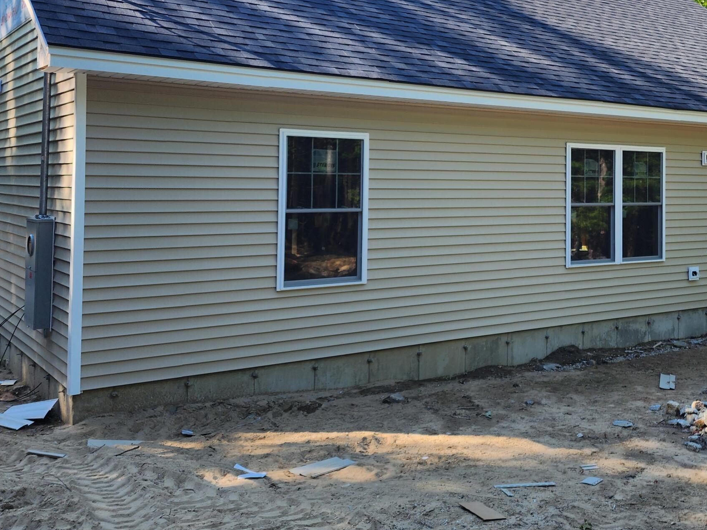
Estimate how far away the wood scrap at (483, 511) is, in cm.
509.1
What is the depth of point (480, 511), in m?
5.081
